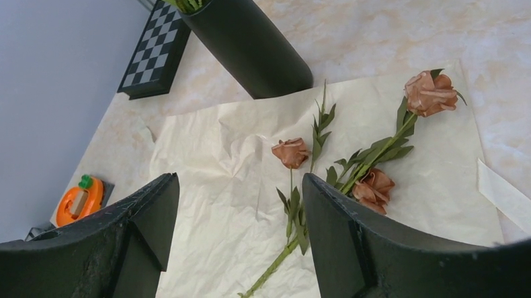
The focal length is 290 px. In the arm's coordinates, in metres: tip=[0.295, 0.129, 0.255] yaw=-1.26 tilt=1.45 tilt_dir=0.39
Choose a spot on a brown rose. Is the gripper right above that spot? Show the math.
Brown rose: pixel (431, 93)
Where the gripper would land: (356, 253)
Error right in the image ≈ 0.114 m
Error up in the image ≈ 0.118 m
Image right, in the arm's axes = (cos(yaw), sin(yaw)) = (cos(-1.26), sin(-1.26)) = (0.306, -0.952)
Image up, in the arm's axes = (-sin(yaw), cos(yaw)) = (0.952, 0.306)
Move = error right × image right + error up × image up = 0.114 × (0.306, -0.952) + 0.118 × (0.952, 0.306) = (0.147, -0.072) m
Target = tip + move = (0.295, 0.129) + (0.147, -0.072) = (0.442, 0.057) m
Distance to move = √(0.147² + (-0.072)²) = 0.164 m
Lined up (within 0.02 m)? 0.164 ≥ 0.02, so no
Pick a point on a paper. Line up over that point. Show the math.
Paper: pixel (217, 140)
Where the gripper would land: (356, 253)
Error right in the image ≈ -0.173 m
Error up in the image ≈ 0.183 m
Image right, in the arm's axes = (cos(yaw), sin(yaw)) = (cos(-1.26), sin(-1.26)) = (0.306, -0.952)
Image up, in the arm's axes = (-sin(yaw), cos(yaw)) = (0.952, 0.306)
Move = error right × image right + error up × image up = -0.173 × (0.306, -0.952) + 0.183 × (0.952, 0.306) = (0.121, 0.221) m
Target = tip + move = (0.295, 0.129) + (0.121, 0.221) = (0.416, 0.350) m
Distance to move = √(0.121² + 0.221²) = 0.252 m
Already lined up (within 0.02 m)? 0.252 ≥ 0.02, so no
